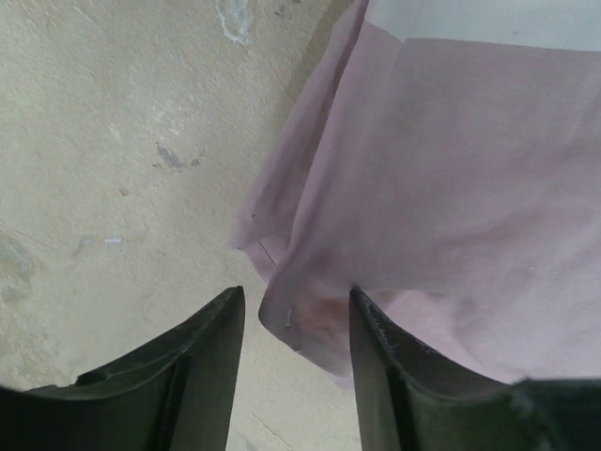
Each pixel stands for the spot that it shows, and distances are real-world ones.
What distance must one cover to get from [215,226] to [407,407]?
0.127 meters

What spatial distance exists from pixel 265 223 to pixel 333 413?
0.392 feet

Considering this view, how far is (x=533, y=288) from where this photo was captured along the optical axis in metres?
0.149

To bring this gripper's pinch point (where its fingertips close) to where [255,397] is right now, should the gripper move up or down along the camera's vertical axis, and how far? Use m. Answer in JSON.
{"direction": "down", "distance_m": 0.068}

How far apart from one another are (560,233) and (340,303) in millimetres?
85

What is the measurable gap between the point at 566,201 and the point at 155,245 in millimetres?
163

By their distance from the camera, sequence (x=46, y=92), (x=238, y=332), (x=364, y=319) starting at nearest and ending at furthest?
(x=364, y=319) → (x=238, y=332) → (x=46, y=92)

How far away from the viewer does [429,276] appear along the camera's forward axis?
154 millimetres

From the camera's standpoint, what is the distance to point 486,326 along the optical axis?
0.530 feet

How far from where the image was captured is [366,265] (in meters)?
0.157

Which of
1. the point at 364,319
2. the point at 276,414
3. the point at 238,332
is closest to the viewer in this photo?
the point at 364,319

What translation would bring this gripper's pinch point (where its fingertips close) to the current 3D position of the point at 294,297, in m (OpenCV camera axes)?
(-0.001, 0.004, 0.015)

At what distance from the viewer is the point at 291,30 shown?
0.130 m

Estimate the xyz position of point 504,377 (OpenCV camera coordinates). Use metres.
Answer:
(0.091, 0.067, 0.175)

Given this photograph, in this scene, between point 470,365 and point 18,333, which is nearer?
point 470,365

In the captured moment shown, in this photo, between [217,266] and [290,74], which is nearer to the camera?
[290,74]

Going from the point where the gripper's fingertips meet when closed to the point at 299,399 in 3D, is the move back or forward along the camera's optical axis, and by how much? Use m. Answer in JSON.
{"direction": "forward", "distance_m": 0.066}

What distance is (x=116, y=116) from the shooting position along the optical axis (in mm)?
156

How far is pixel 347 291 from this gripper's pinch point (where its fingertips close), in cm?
2.6

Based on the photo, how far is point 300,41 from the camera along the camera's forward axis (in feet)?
0.429

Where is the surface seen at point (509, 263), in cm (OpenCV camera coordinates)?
(7.7, 1.4, 14.6)

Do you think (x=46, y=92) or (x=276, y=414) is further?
(x=276, y=414)

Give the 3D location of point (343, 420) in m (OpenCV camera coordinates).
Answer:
(0.023, 0.105, 0.216)

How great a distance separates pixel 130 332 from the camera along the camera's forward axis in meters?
0.213

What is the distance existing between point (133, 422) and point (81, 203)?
145 mm

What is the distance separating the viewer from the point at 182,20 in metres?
0.135

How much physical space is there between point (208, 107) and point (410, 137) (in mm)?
72
